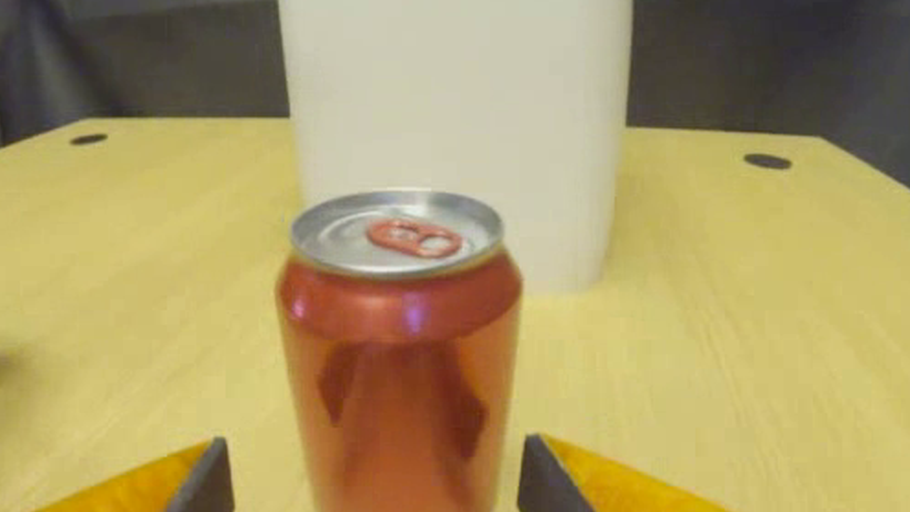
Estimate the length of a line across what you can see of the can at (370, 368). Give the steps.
True span ≈ 5.6 cm
Endpoints: (288, 368), (510, 368)
Span in pixels = 510 - 288 = 222 px
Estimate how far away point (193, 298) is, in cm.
32.6
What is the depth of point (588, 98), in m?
0.27
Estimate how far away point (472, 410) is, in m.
0.14
